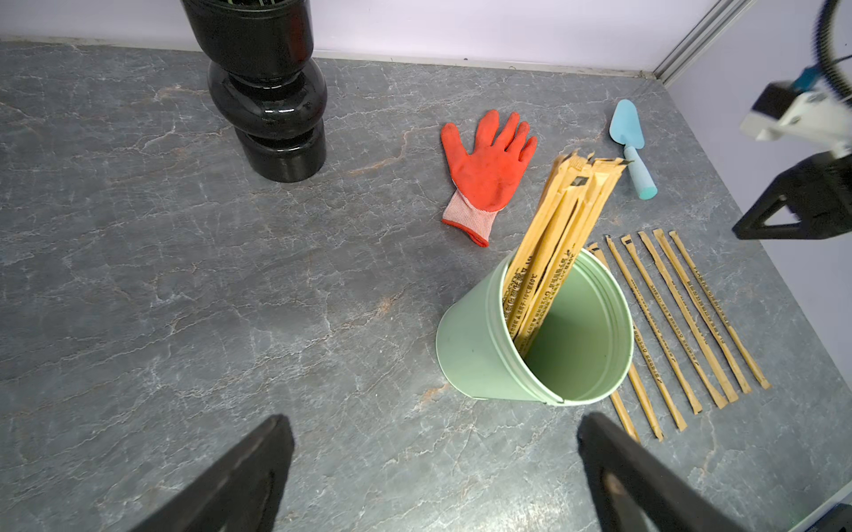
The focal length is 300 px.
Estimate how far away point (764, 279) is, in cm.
50.4
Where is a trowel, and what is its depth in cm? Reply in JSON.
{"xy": [628, 125], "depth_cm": 53.9}
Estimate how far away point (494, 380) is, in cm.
21.9
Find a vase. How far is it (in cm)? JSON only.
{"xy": [273, 105], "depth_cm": 27.2}
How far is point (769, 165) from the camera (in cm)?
52.3
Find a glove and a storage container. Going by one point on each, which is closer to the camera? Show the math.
Glove: pixel (491, 170), depth: about 42.5 cm
Storage container: pixel (474, 342), depth: about 22.6 cm
Compare the depths: 22.6 < 42.5
Answer: storage container
